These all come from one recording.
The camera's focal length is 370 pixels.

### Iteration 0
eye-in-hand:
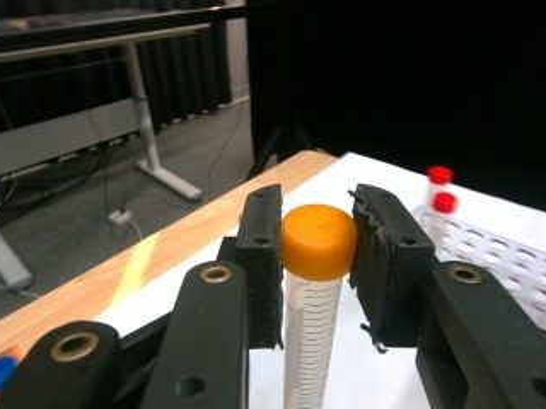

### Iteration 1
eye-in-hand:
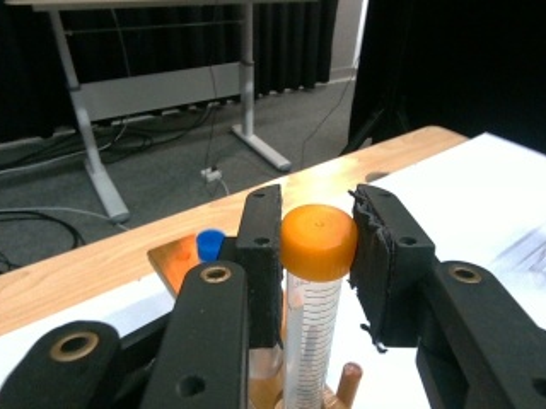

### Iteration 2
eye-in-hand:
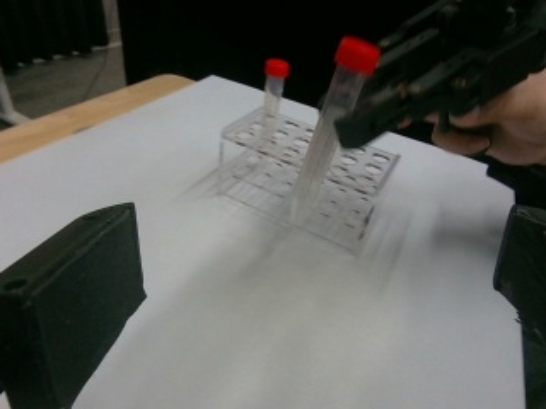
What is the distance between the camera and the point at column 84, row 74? I'd say 2.095m.
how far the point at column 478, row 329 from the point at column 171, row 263 My estimate is 0.253m.
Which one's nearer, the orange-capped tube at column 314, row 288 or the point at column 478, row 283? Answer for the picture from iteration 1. The point at column 478, row 283 is closer to the camera.
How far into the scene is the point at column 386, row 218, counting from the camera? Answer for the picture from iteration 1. Approximately 0.082m.
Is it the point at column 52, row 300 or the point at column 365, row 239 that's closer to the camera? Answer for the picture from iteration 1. It looks like the point at column 365, row 239 is nearer.
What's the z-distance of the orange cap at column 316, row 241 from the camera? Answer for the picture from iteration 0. Close to 0.085m.
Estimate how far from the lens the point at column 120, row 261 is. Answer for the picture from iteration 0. It's roughly 0.481m from the lens.
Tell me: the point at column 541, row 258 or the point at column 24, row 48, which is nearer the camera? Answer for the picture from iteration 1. It's the point at column 541, row 258.
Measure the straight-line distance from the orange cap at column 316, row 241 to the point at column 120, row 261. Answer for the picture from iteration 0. Just about 0.452m.
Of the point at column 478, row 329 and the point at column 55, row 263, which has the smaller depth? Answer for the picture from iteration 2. The point at column 55, row 263 is closest.
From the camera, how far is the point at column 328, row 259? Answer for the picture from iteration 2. Estimated at 0.330m.
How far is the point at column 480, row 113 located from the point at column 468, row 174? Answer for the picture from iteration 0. Roughly 0.168m.
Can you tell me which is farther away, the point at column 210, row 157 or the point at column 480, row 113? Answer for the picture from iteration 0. Looks like the point at column 210, row 157.
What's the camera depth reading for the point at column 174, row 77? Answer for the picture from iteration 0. About 2.308m from the camera.
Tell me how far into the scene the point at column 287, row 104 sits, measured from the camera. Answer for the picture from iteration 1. Roughly 2.388m.
